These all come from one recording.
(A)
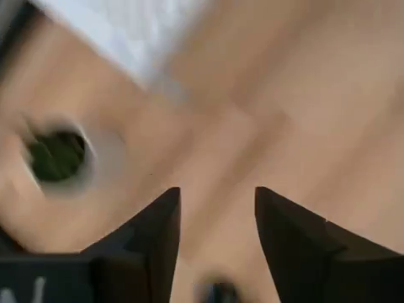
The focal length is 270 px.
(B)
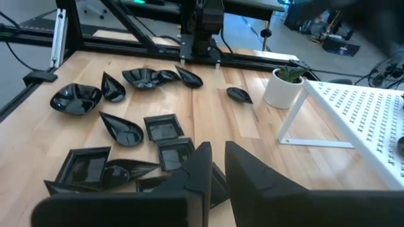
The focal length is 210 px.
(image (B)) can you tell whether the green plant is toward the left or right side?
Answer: right
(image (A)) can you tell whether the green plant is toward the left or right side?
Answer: left
